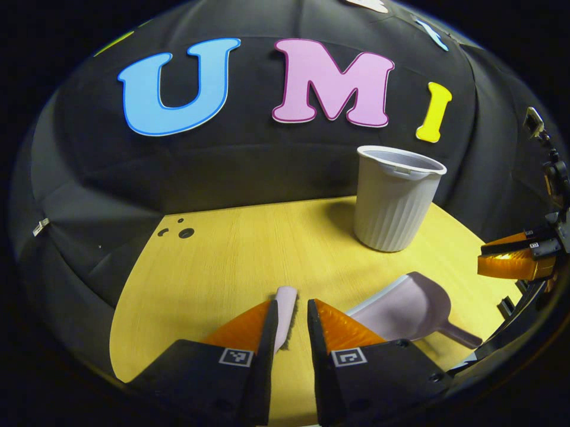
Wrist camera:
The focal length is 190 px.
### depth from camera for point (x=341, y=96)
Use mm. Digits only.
315

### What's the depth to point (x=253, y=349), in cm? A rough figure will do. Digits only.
7

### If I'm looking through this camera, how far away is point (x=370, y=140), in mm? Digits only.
396

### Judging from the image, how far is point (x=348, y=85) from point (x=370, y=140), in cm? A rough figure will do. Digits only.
17

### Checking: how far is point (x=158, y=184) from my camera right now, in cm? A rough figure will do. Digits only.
42

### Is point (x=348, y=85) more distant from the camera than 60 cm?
no

